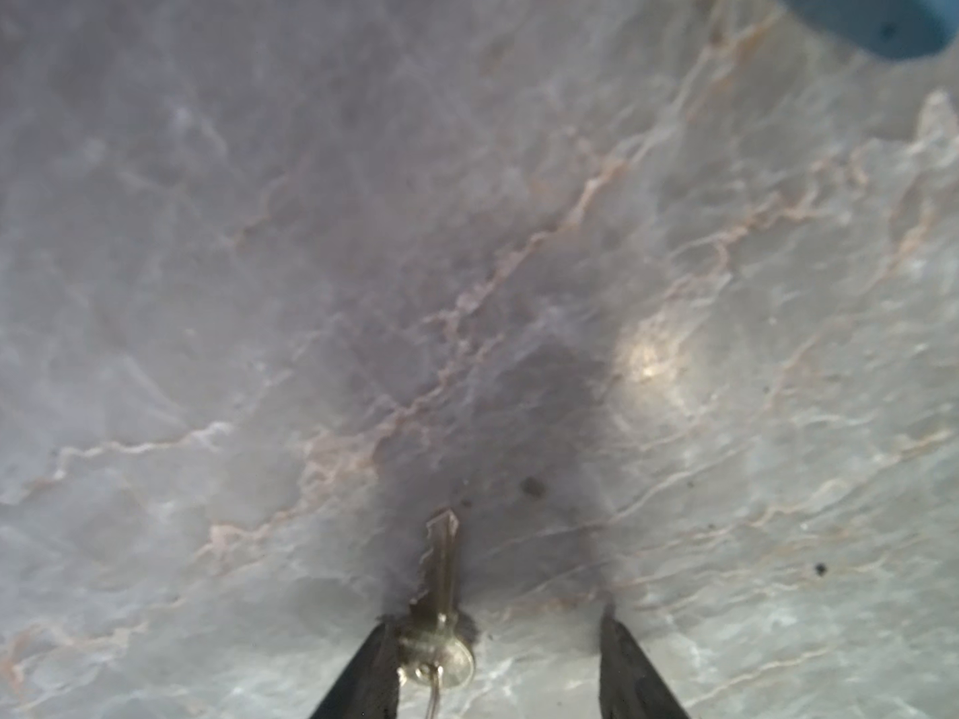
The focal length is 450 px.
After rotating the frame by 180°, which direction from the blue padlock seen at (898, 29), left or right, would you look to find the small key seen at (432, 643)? right
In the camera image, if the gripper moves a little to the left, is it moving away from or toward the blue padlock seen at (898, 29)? away from
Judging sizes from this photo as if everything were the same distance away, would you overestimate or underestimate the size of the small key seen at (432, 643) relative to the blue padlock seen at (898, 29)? underestimate
